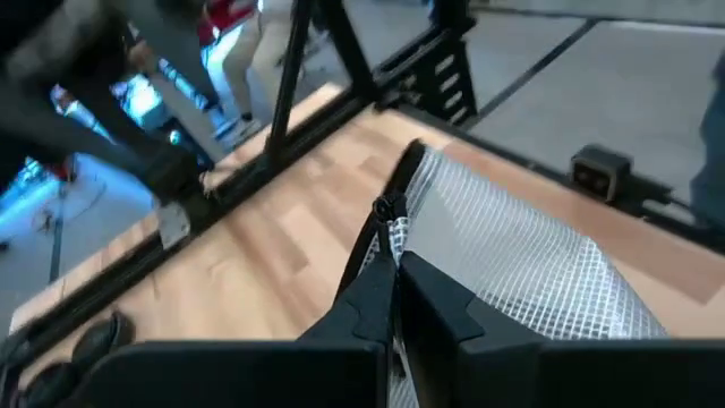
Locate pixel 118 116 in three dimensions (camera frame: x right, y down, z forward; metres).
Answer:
(-0.329, -0.122, 0.485)

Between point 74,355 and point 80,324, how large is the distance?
11.1 cm

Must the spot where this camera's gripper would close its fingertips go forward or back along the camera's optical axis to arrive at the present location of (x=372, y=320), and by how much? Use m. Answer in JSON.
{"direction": "back", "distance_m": 0.045}

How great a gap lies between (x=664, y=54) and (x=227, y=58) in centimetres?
240.4

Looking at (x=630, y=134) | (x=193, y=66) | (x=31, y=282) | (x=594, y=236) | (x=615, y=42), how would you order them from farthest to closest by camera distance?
(x=31, y=282), (x=615, y=42), (x=630, y=134), (x=594, y=236), (x=193, y=66)

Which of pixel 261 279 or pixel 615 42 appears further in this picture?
pixel 615 42

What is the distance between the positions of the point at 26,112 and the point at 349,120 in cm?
57.9

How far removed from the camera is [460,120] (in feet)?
2.686

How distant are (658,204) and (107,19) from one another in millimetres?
441

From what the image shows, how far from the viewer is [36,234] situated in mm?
3125

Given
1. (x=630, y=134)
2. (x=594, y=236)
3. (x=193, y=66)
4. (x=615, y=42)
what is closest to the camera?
(x=193, y=66)

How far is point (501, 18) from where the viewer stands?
2.626 m

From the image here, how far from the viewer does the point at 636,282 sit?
325mm

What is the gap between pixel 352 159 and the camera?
0.608 metres

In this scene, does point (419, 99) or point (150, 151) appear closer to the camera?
point (150, 151)

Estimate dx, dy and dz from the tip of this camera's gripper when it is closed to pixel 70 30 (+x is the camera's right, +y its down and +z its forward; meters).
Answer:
(-0.136, -0.095, 0.045)

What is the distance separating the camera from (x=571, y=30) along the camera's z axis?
2199 millimetres

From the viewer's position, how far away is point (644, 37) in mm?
1912

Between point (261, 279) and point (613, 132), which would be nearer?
point (261, 279)

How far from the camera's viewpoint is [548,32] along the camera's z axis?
2286 millimetres

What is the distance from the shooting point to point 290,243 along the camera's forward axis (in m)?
0.530

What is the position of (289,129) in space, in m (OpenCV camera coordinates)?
(-0.145, -0.148, 0.700)

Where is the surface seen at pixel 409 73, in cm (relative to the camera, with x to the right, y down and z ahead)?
(8.5, -25.8, 70.3)

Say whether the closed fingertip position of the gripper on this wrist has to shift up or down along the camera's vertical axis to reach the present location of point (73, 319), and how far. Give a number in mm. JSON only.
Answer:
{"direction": "down", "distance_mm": 160}

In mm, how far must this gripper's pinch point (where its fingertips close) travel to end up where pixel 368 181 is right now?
450

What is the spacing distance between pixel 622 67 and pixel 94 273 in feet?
7.513

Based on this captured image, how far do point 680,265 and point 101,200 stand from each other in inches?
147.36
